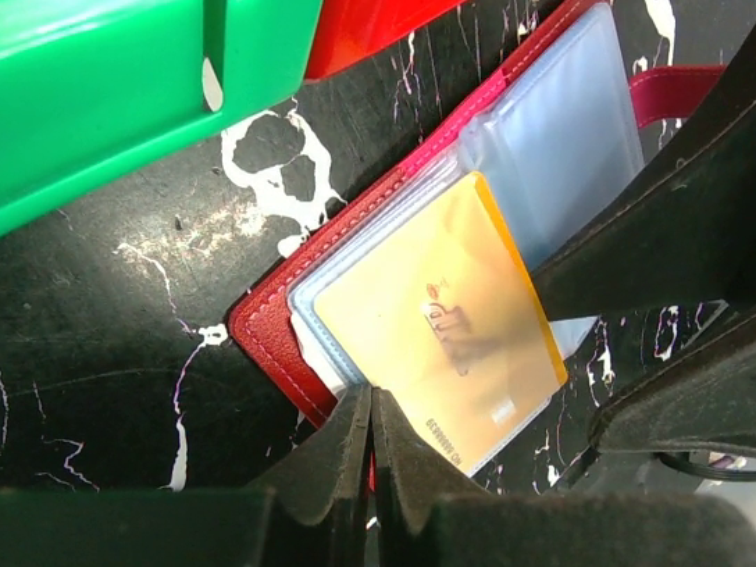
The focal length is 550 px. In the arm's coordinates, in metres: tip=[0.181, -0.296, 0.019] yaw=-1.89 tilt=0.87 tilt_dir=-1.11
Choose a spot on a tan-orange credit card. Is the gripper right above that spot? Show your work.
Tan-orange credit card: at (437, 314)
Spot straight below the gripper: (355, 392)
Gap right in the image ≈ 0.018 m
Gap up in the image ≈ 0.023 m
Image right, in the arm's axes = (cos(yaw), sin(yaw)) = (cos(-1.89), sin(-1.89)) = (-0.314, -0.949)
Image up, in the arm's axes = (-sin(yaw), cos(yaw)) = (0.949, -0.314)
Move = gap right * image right + gap up * image up = 0.018 * (-0.314, -0.949) + 0.023 * (0.949, -0.314) = (0.016, -0.024) m
Target = tip + move = (0.181, -0.296) + (0.016, -0.024) = (0.197, -0.320) m
Length of the move = sqrt(0.016^2 + (-0.024)^2) = 0.029 m
Lined up (within 0.02 m)? 0.029 >= 0.02, so no
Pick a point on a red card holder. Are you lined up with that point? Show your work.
Red card holder: at (662, 92)
Spot straight below the gripper: (355, 392)
Gap right in the image ≈ 0.121 m
Gap up in the image ≈ 0.086 m
Image right, in the arm's axes = (cos(yaw), sin(yaw)) = (cos(-1.89), sin(-1.89)) = (-0.314, -0.949)
Image up, in the arm's axes = (-sin(yaw), cos(yaw)) = (0.949, -0.314)
Move = gap right * image right + gap up * image up = 0.121 * (-0.314, -0.949) + 0.086 * (0.949, -0.314) = (0.044, -0.142) m
Target = tip + move = (0.181, -0.296) + (0.044, -0.142) = (0.225, -0.438) m
Length of the move = sqrt(0.044^2 + (-0.142)^2) = 0.149 m
Lined up (within 0.02 m)? 0.149 >= 0.02, so no
